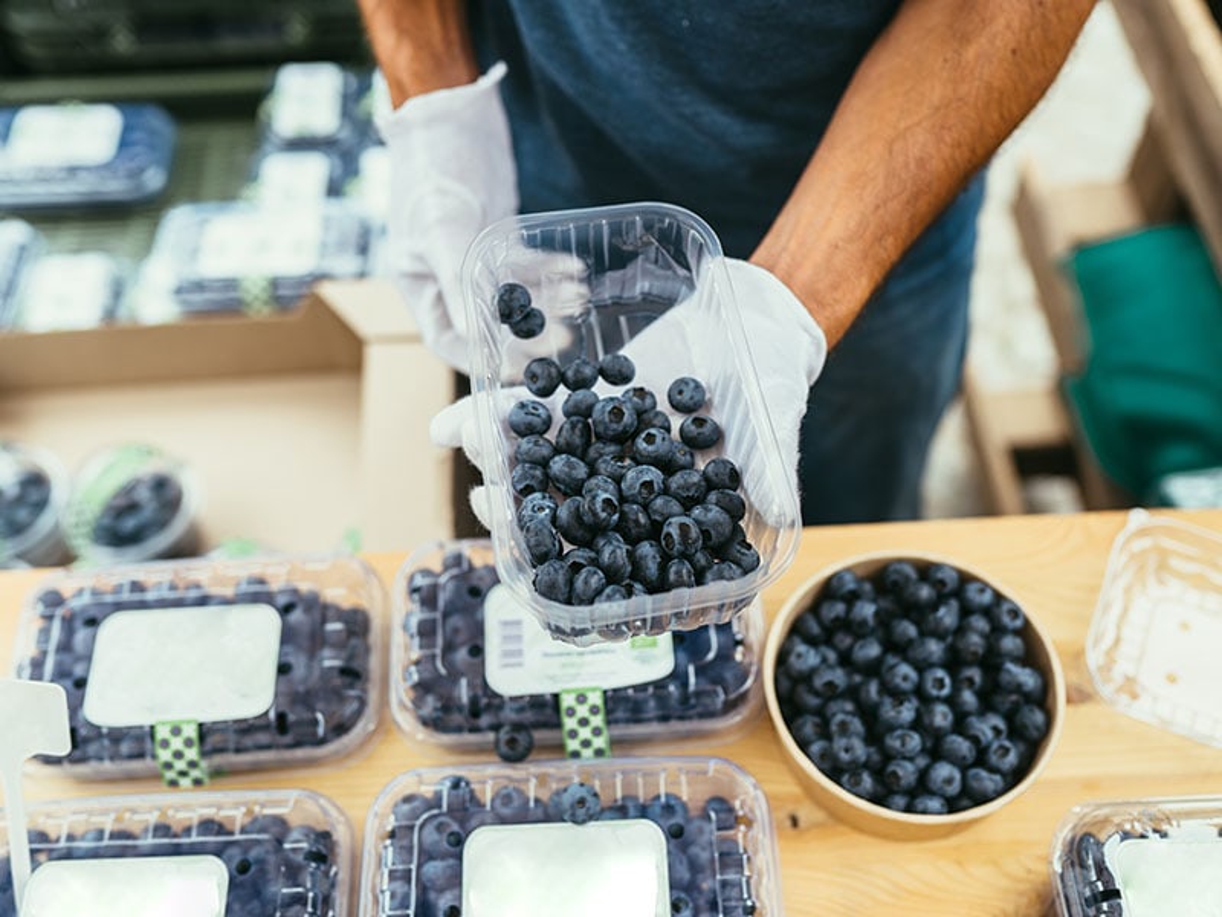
What depth does the camera see the white tag @ (184, 665) at?
a) 840mm
b) 1659mm
Answer: a
How much distance lies between the spot at (216, 428) and the white tag @ (184, 665), point to point?
a) 219mm
b) 414mm
Answer: b
From the camera, how far is the spot at (216, 428)?
a) 1228mm
b) 1932mm
Answer: a
Can you estimate how far the spot at (507, 445) is from the spot at (808, 245)?
a) 107mm
b) 181mm
Answer: b
Let me know the depth of the spot at (1205, 735).
a) 174mm
b) 379mm
c) 822mm
Answer: c
